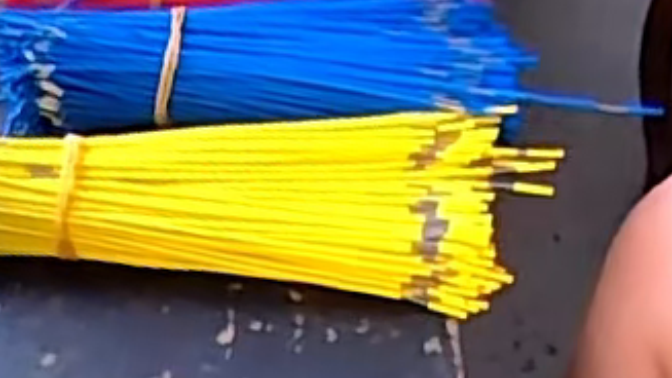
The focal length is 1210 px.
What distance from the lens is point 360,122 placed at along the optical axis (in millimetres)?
523

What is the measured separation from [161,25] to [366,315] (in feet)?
0.568

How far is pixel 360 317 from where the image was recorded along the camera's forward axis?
48.3 centimetres

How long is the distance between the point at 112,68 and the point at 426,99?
14.1cm

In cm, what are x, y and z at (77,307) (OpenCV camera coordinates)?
(-10.6, 4.9, 49.2)

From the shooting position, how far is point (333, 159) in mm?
508

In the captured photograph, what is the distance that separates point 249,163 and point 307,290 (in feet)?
0.196

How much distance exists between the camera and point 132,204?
48.9cm

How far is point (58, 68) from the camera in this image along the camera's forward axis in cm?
53.7

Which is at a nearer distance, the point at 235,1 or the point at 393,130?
the point at 393,130

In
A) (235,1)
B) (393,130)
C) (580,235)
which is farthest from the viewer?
(580,235)

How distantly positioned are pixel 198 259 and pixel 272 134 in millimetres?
66

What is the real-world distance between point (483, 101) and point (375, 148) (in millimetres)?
53

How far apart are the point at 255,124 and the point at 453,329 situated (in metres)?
0.126

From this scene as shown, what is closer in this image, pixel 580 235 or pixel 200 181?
pixel 200 181

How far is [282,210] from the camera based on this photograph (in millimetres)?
487

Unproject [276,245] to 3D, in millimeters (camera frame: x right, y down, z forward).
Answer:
(-24, 22, 482)

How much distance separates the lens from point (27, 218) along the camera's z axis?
486 mm

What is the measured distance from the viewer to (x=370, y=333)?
0.478 metres

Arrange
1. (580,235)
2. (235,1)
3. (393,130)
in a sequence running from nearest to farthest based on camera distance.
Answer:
(393,130) < (235,1) < (580,235)

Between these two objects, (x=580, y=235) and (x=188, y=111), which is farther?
(x=580, y=235)

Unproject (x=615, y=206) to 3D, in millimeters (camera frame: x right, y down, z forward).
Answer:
(272, 17, 1222)

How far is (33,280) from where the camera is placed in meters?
0.502
